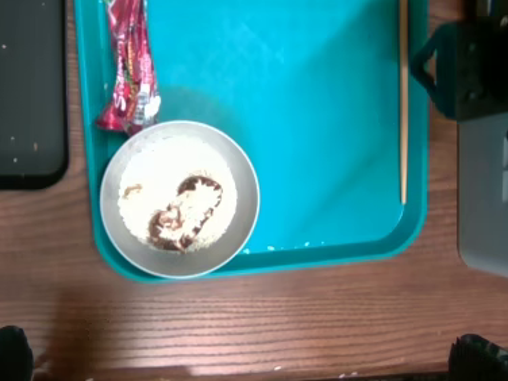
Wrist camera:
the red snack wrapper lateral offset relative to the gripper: 83 millimetres to the left.
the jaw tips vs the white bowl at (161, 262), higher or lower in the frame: Lower.
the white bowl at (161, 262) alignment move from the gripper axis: 63 millimetres to the left, 127 millimetres down.
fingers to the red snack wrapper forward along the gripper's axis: 251 millimetres.
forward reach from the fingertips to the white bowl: 216 millimetres.
